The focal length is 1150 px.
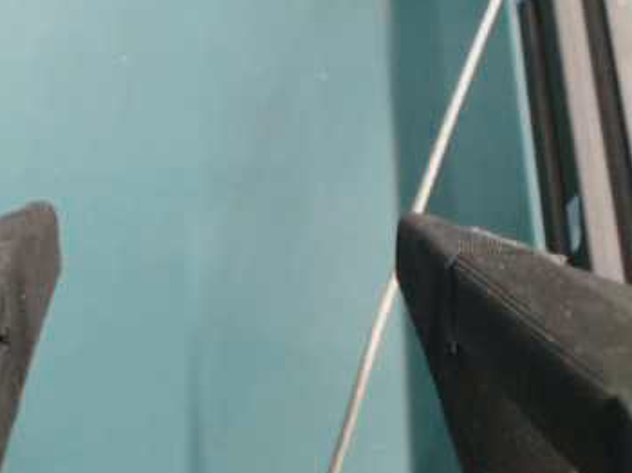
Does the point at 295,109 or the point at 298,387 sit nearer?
the point at 298,387

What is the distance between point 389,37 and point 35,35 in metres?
0.089

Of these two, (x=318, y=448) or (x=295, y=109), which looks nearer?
(x=318, y=448)

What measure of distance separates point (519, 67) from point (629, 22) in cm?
3.7

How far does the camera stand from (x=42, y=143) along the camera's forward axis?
0.845ft

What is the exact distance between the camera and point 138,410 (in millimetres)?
235

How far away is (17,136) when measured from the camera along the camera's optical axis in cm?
25.7

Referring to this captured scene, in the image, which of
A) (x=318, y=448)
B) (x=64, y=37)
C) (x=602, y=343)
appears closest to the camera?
(x=602, y=343)

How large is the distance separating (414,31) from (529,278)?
6.96 inches

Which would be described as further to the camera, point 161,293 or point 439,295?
point 161,293

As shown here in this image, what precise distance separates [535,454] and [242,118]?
153 millimetres

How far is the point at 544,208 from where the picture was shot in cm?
25.9

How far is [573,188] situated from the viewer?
247 mm

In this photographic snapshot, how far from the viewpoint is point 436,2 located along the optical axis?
11.95 inches

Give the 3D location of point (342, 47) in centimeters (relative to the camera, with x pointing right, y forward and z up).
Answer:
(0.7, 29.0, 4.8)

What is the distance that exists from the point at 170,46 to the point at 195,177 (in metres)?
0.037

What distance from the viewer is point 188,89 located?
27.3 centimetres

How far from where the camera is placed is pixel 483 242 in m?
0.147

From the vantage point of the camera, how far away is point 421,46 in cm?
29.6

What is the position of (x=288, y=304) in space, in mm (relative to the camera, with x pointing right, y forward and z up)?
(-6, 254, -15)

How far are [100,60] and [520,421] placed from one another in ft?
0.543

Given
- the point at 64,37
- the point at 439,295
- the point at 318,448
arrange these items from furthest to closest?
the point at 64,37
the point at 318,448
the point at 439,295

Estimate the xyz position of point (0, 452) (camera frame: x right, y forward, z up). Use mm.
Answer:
(-38, 139, -27)
